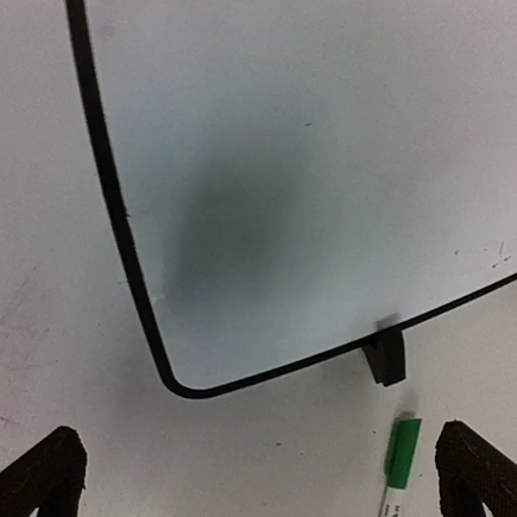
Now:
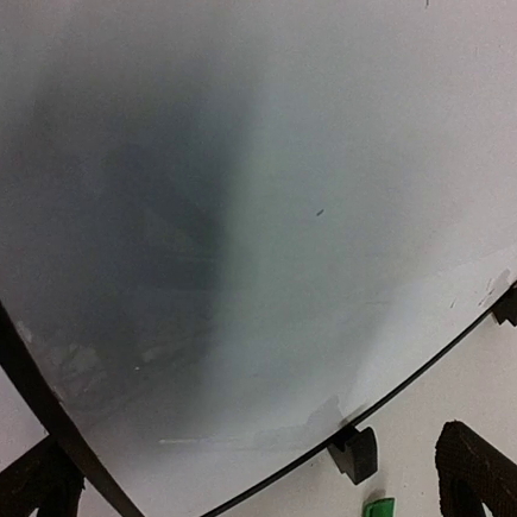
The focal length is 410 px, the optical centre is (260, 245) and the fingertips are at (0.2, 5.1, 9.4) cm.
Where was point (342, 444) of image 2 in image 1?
[376, 342]
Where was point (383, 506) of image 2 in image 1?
[410, 424]
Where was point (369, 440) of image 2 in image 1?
[399, 345]
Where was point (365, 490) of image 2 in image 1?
[398, 407]
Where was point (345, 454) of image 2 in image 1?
[377, 352]
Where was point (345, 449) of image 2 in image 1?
[377, 347]
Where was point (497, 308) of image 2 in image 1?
out of view
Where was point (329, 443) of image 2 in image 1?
[364, 344]
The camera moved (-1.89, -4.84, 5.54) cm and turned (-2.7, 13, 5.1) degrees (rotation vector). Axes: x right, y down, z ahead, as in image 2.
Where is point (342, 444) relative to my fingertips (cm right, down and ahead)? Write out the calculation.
In image 1: (376, 342)
Lens distortion: too large to triangulate
Depth by eye ≈ 15.6 cm
Right of the camera ≈ 3.5 cm
Down from the camera ≈ 8.4 cm
Offset = (right, down, depth) - fingertips = (3.5, 8.4, 15.6) - (0.2, 5.1, 9.4) = (3.3, 3.3, 6.2) cm
Would the fingertips close on that exact spot? no
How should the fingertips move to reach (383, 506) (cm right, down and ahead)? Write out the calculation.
In image 1: (410, 424)
Lens distortion: too large to triangulate
Depth by eye ≈ 17.1 cm
Right of the camera ≈ 6.2 cm
Down from the camera ≈ 13.2 cm
Offset = (right, down, depth) - fingertips = (6.2, 13.2, 17.1) - (0.2, 5.1, 9.4) = (6.0, 8.1, 7.7) cm
Would the fingertips close on that exact spot? no
